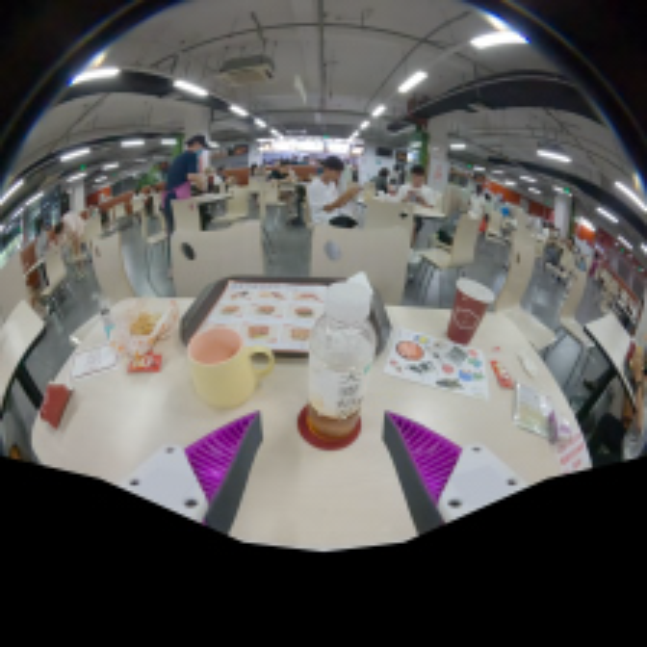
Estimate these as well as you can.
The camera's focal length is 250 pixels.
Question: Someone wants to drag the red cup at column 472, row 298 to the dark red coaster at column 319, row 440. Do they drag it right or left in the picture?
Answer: left

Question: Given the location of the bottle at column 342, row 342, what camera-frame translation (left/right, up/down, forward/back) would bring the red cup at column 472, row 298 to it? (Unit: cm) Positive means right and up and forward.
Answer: [-27.4, -6.4, -20.7]

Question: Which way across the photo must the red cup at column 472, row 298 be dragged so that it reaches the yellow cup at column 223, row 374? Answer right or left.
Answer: left

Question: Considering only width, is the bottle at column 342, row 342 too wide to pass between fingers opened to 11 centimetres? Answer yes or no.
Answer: No.

